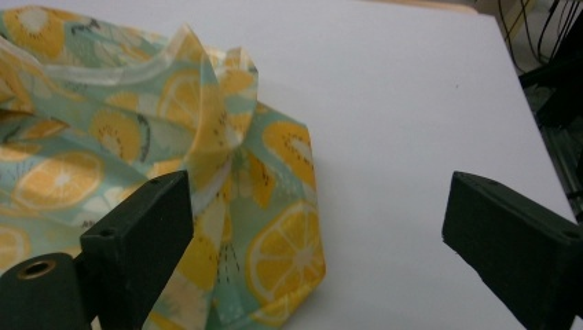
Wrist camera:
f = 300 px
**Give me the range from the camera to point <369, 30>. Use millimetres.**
About 329 millimetres

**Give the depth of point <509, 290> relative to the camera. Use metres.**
About 0.07 metres

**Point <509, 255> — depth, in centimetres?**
About 7 centimetres

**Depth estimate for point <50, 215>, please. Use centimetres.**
About 18 centimetres

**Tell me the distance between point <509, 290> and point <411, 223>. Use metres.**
About 0.11 metres

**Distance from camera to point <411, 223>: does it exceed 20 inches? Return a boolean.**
False

